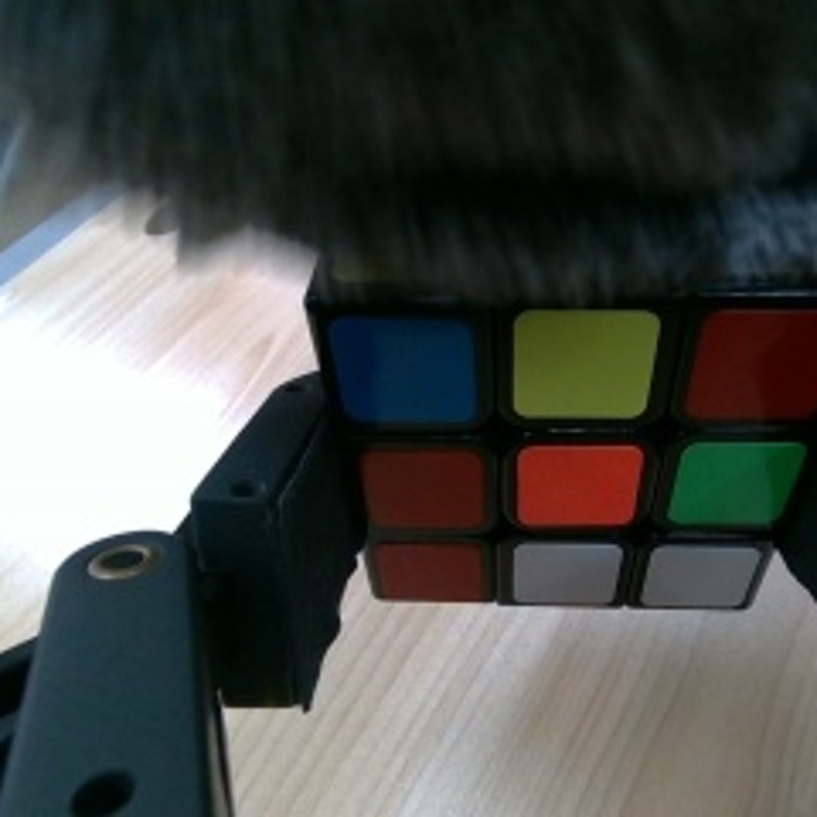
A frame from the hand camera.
Q1. What width must the gripper clear to close on the colour-tiled puzzle cube at (573, 461)? Tell me briefly.
A1. The colour-tiled puzzle cube at (573, 461) is approximately 2.3 inches in width.

Q2. What's the distance from my viewpoint to the colour-tiled puzzle cube at (573, 461)? Tell me briefly.
A2. From the lens, the colour-tiled puzzle cube at (573, 461) is about 3.7 inches away.

